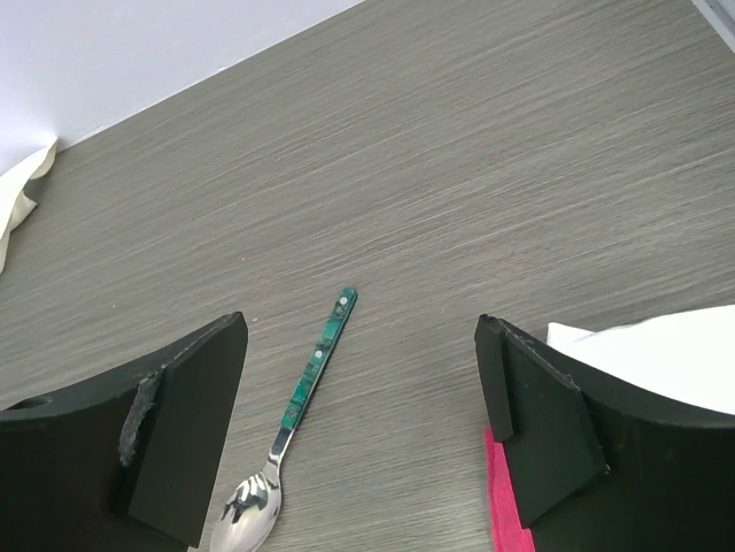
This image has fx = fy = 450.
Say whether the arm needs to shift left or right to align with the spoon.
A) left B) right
A
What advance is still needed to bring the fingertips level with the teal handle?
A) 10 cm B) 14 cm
A
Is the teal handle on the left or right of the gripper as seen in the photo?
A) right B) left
B
